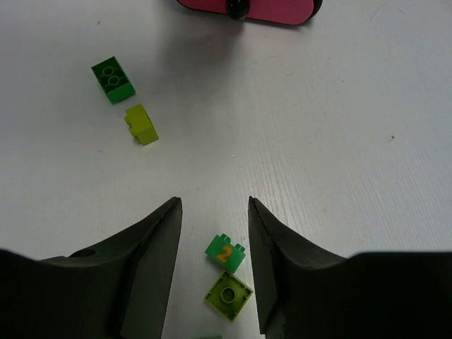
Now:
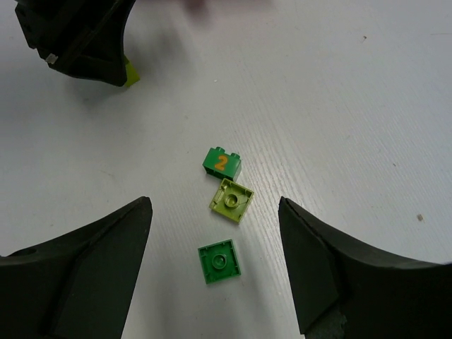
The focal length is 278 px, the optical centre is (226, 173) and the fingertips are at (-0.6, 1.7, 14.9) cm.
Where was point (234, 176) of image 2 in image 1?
[235, 270]
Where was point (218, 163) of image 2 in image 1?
[221, 254]
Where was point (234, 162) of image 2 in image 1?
[237, 256]
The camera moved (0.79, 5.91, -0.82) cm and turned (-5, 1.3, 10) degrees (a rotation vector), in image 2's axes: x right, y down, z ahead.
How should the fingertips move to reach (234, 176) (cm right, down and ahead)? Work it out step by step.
Match in image 1: (235, 270)
Lens distortion: small
With the camera's turn undone = (235, 270) rotated by (5, -1.3, -10) degrees = (243, 241)
Disparity in y = 241 - 176 = 65 px
Pixels from centre = 241 - 173 = 68 px
Depth = (focal length · move down - pixels from centre · move ahead) / disparity = (278 · 5.91 - 68 · (-0.82)) / 65 = (1642.98 - (-55.76)) / 65 = 1698.74 / 65 = 26.1 cm
Right of the camera = (x - centre x) · depth / focal length = (234 - 226) · 26.1 / 278 = 0.8 cm
Down from the camera = (y - centre y) · depth / focal length = (176 - 173) · 26.1 / 278 = 0.3 cm
Offset = (right, down, depth) - fingertips = (0.8, 0.3, 26.1) - (-0.6, 1.7, 14.9) = (1.4, -1.4, 11.2) cm
Between the fingers? no
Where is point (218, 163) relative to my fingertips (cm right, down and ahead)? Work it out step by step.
Match in image 1: (221, 254)
Lens distortion: small
With the camera's turn undone = (221, 254) rotated by (5, -1.3, -10) degrees = (227, 229)
Disparity in y = 229 - 163 = 66 px
Pixels from centre = 229 - 173 = 56 px
Depth = (focal length · move down - pixels from centre · move ahead) / disparity = (278 · 5.91 - 56 · (-0.82)) / 66 = (1642.98 - (-45.92)) / 66 = 1688.9 / 66 = 25.6 cm
Right of the camera = (x - centre x) · depth / focal length = (218 - 226) · 25.6 / 278 = -0.7 cm
Down from the camera = (y - centre y) · depth / focal length = (163 - 173) · 25.6 / 278 = -0.9 cm
Offset = (right, down, depth) - fingertips = (-0.7, -0.9, 25.6) - (-0.6, 1.7, 14.9) = (-0.1, -2.6, 10.7) cm
Between the fingers? no
